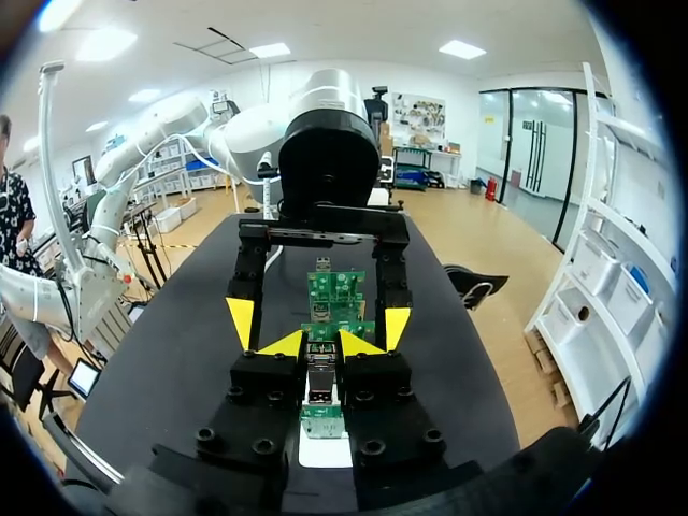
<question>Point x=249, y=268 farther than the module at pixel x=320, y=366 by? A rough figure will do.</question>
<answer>5cm</answer>
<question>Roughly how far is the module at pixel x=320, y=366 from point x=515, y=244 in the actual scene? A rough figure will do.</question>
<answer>299cm</answer>
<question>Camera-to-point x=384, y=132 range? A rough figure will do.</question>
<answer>297cm</answer>
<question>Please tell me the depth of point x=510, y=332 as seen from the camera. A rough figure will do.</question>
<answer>110cm</answer>
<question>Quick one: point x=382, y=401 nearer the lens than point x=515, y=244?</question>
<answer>Yes</answer>
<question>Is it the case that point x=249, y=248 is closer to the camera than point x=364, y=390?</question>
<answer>No</answer>
